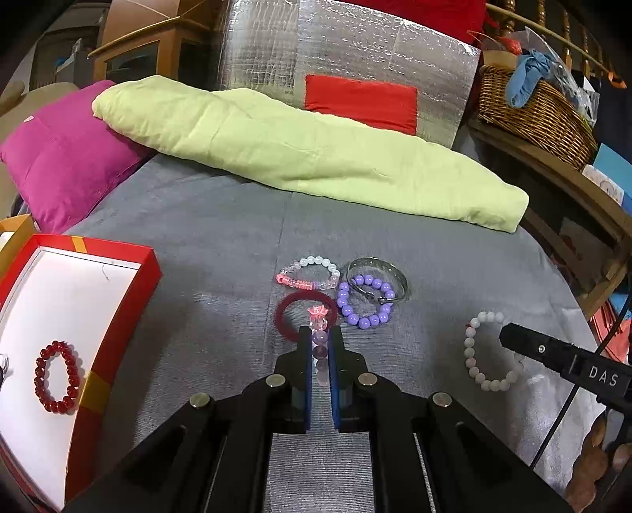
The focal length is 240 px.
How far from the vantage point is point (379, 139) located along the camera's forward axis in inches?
14.40

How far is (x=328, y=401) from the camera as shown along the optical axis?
5.57 inches

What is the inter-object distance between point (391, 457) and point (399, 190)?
14.94 inches

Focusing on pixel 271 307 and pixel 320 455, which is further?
pixel 271 307

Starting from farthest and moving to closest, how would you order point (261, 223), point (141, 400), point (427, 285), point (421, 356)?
point (261, 223) → point (427, 285) → point (421, 356) → point (141, 400)

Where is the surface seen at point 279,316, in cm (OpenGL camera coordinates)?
(-2.8, -3.6, -18.6)

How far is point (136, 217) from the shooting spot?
9.73 inches

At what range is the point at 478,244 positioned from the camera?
34.1 centimetres

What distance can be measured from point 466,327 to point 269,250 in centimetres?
21.4

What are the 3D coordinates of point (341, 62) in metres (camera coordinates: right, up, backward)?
(0.093, 0.739, -0.622)

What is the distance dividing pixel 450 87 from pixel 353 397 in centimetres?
103.4

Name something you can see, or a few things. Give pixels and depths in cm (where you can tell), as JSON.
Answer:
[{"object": "magenta pillow", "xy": [66, 158]}, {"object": "red box", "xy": [118, 315], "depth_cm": 12.3}, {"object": "grey bedspread", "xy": [221, 283], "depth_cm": 20.3}, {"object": "wicker basket", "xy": [533, 111]}, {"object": "purple bead bracelet", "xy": [364, 302]}, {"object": "rolled pale green blanket", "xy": [316, 158], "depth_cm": 32.1}]

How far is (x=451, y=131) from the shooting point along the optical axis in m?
0.733

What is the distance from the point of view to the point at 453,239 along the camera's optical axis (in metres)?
0.329

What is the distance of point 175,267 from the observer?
0.205m

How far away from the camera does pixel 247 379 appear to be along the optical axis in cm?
14.5

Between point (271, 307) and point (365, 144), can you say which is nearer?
point (271, 307)

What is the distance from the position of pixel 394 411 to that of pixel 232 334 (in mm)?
137
